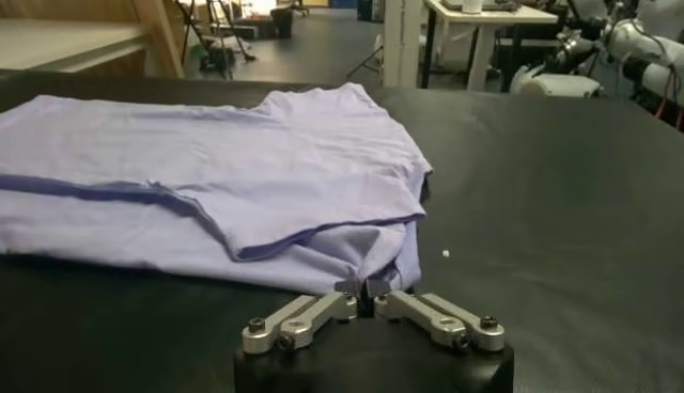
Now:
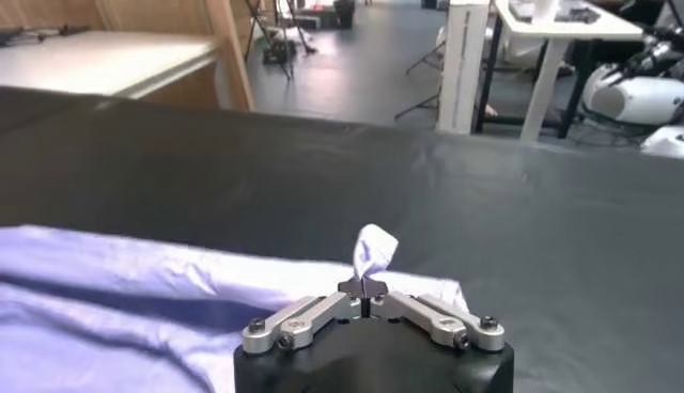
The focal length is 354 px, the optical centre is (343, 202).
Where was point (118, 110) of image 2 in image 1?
[23, 80]
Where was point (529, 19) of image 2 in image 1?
[460, 8]
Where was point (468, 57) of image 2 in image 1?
[407, 42]
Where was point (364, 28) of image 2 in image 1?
[303, 38]
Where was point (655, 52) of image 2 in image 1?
[567, 47]
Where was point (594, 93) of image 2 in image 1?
[520, 89]
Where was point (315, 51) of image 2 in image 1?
[255, 59]
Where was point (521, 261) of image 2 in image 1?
[481, 179]
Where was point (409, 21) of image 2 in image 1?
[346, 32]
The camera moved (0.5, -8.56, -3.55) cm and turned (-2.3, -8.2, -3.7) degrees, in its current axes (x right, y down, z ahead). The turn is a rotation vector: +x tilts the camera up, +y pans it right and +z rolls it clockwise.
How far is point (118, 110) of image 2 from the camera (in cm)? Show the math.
In image 1: (23, 80)
Lens distortion: small
Corrected for the turn = (23, 80) rotated by (2.3, 8.2, 3.7) degrees = (109, 61)
Shift in y = 61 - 110 = -49 px
Pixels from centre = 61 - 202 = -141 px
Depth = (focal length * move down - pixels from centre * move ahead) / shift = (354 * (-8.56) - (-141) * (-3.55)) / (-49) = (-3030.24 - 500.55) / (-49) = -3530.79 / (-49) = 72.1 cm
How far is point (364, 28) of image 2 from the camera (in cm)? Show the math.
In image 1: (303, 38)
Lens distortion: small
Corrected for the turn = (303, 38) rotated by (2.3, 8.2, 3.7) degrees = (365, 20)
Shift in y = 20 - 28 = -8 px, too small to triangulate
Depth by eye: about 463.9 cm
